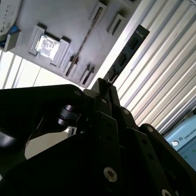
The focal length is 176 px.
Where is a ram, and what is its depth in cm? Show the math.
Pixel: (129, 50)
Opposite edges: (108, 79), (144, 28)
Span in pixels = √((144 - 108)² + (79 - 28)²) = 62 px
Actual span ≈ 5.0 cm
Depth = focal length · actual span / span in pixels = 176 · 5.0 / 62 = 14.2 cm
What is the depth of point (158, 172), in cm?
7.2
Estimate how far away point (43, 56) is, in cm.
33.0
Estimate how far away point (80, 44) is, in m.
0.323
